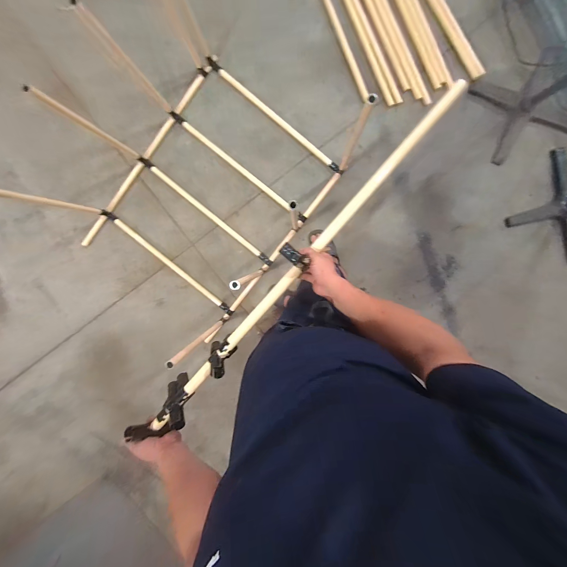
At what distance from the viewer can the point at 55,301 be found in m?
1.457

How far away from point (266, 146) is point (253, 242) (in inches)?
19.03

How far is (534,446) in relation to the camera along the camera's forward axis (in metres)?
0.183

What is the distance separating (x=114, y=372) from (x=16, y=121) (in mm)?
1485

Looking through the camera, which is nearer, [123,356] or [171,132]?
[171,132]

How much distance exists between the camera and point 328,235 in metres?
0.639

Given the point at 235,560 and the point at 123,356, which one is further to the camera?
the point at 123,356

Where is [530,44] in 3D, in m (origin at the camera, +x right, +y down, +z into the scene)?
(1.249, -1.206, 1.330)

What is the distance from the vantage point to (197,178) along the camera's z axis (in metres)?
1.347

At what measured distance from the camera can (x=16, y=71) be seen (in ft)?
4.703

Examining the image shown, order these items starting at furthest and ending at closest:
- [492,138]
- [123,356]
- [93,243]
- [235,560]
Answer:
1. [123,356]
2. [93,243]
3. [492,138]
4. [235,560]

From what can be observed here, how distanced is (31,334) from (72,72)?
5.043 ft

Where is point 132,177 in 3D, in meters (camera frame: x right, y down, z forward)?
(-0.775, -0.545, 1.352)

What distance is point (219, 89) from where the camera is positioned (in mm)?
1313

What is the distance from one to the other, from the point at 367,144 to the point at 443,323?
990mm

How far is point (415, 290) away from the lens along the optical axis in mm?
1381

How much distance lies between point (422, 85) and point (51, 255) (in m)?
2.090

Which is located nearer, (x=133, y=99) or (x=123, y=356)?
(x=133, y=99)

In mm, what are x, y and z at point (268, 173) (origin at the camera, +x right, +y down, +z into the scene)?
(-78, -558, 1334)

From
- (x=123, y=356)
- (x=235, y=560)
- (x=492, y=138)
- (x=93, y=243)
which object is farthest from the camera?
(x=123, y=356)

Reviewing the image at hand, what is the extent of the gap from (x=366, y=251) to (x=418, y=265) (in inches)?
10.63

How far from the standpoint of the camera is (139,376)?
5.345 feet

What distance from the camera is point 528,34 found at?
130.8cm
